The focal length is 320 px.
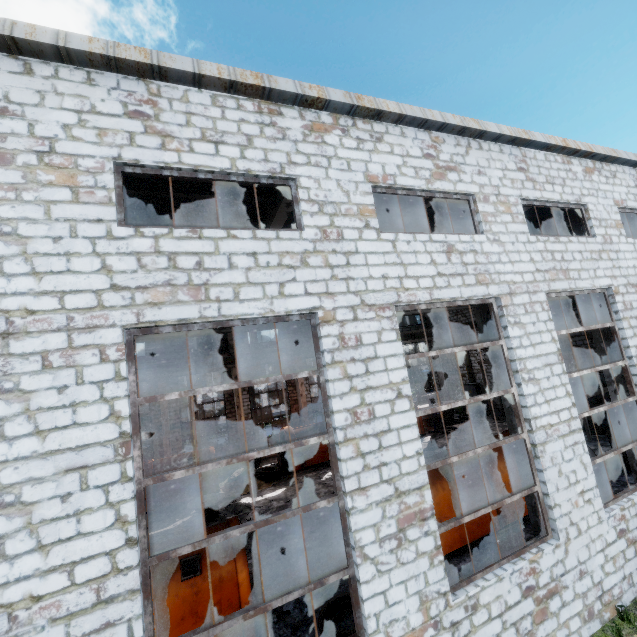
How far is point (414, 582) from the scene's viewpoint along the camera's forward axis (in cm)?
519

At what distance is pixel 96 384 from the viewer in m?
4.16

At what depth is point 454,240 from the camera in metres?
7.08

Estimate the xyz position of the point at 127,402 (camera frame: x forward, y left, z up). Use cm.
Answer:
(425, 253, -111)

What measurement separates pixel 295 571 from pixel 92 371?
765cm

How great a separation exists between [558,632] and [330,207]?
29.9 ft

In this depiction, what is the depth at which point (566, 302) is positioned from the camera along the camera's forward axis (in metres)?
18.9

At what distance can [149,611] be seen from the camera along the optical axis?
4015mm

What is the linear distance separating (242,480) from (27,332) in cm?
1566

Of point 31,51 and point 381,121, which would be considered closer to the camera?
point 31,51

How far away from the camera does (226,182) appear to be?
5.57 metres

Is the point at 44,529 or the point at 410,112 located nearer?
the point at 44,529

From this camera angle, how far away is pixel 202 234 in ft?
16.6

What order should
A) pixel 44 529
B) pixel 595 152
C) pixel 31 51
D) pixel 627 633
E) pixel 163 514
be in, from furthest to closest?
pixel 163 514
pixel 595 152
pixel 627 633
pixel 31 51
pixel 44 529

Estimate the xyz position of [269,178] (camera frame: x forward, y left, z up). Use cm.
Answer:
(580, 88, 254)

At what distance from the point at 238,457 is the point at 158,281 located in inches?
112

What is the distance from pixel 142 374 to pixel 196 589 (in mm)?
15504

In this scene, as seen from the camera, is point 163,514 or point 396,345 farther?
point 163,514

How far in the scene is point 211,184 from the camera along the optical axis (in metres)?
8.46

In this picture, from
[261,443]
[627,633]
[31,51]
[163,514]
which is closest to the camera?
[31,51]

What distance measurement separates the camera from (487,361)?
2267 centimetres

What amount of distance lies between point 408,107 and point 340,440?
23.2 ft

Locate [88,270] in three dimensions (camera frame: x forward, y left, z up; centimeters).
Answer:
(439, 314, 66)
